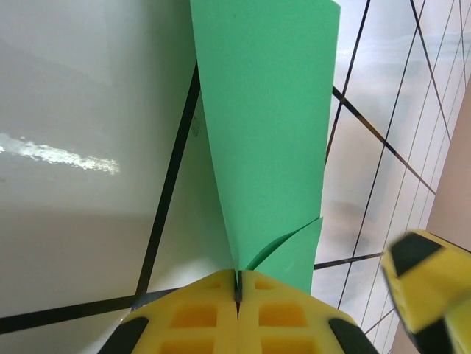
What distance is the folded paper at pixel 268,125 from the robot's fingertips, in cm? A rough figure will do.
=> ~6cm.
